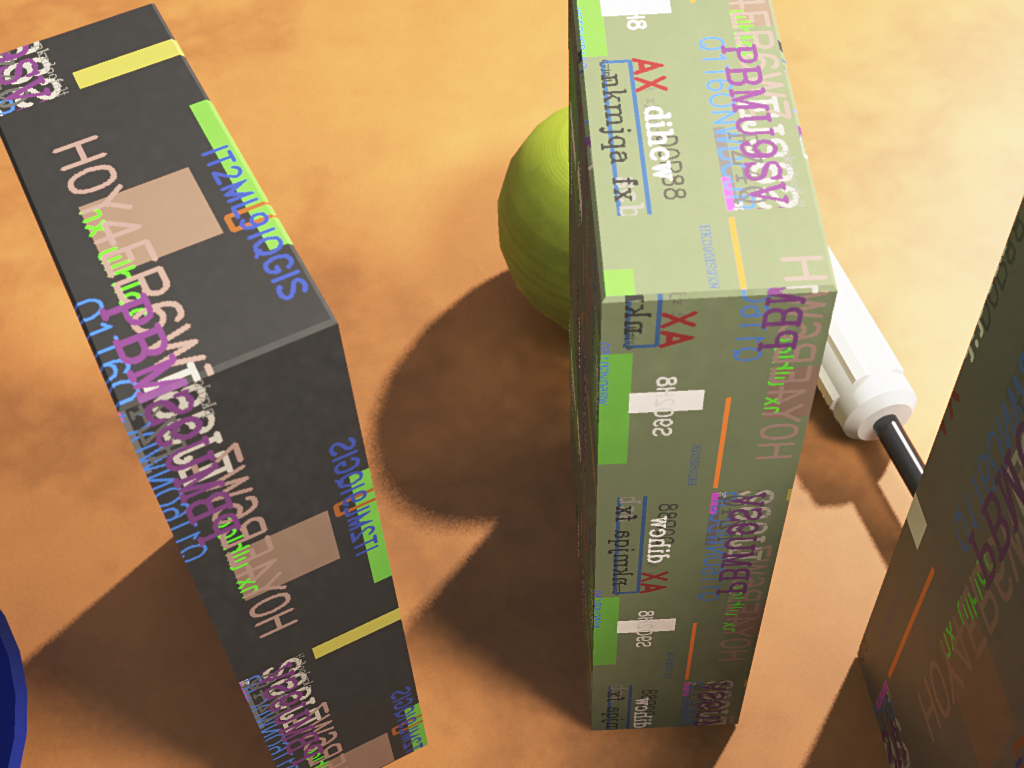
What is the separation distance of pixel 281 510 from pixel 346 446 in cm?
1.8

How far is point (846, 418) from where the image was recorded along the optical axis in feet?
1.36

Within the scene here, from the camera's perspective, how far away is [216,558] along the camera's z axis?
264mm

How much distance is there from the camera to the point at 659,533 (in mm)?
293

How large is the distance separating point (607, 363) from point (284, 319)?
0.06 meters

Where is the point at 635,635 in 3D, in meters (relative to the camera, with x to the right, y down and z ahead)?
(0.029, 0.059, 0.330)

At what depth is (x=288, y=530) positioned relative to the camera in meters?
0.27

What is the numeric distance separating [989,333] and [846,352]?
15.3 cm

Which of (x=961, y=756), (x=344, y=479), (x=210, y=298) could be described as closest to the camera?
(x=210, y=298)

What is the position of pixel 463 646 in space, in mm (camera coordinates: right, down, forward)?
(-14, 73, 391)

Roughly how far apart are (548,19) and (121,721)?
12.39 inches

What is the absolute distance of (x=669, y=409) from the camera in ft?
0.84

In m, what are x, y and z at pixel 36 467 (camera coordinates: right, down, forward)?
(-0.147, 0.026, 0.433)

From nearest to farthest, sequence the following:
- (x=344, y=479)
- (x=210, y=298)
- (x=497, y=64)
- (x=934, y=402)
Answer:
(x=210, y=298) < (x=344, y=479) < (x=934, y=402) < (x=497, y=64)

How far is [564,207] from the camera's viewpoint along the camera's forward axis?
0.40 m

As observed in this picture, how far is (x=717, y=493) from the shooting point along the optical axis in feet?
0.92

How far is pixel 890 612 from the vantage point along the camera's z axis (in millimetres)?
349

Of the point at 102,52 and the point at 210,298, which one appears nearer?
the point at 210,298

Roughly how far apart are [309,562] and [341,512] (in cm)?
1.5

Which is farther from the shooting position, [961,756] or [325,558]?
[961,756]

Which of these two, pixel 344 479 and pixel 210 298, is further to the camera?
pixel 344 479

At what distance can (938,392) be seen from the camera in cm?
43.7

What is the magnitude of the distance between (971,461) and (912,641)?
70mm
